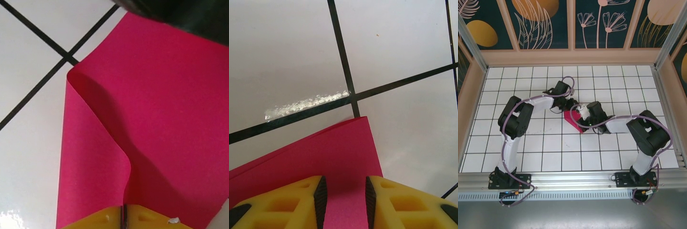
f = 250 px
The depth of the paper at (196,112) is 11.0 centimeters.
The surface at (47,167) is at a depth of 12.4 centimeters.
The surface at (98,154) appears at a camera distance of 11.4 centimeters.
